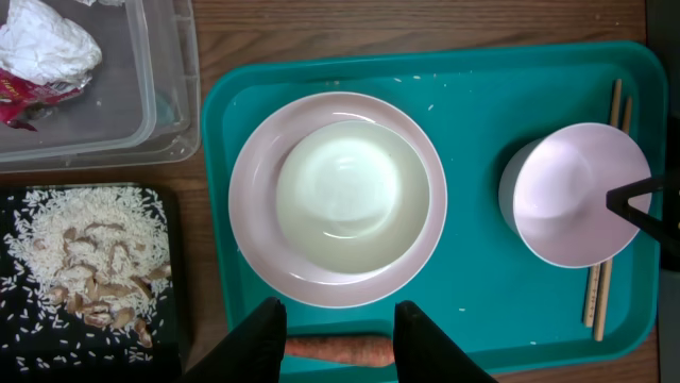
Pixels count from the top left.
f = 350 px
If this photo were rotated 90 degrees clockwise, would the white tissue at [50, 52] end up nearer the top or bottom?
Answer: top
If the robot visits the white tissue at [50, 52] first and then the carrot at [362, 350], which way does it travel between them, left or right?
Answer: right
An instruction says 'move ___ from the red wrapper at [27, 97] to reach the carrot at [362, 350]' in the camera's view. Which word would make it wrong, right or left?
Answer: left
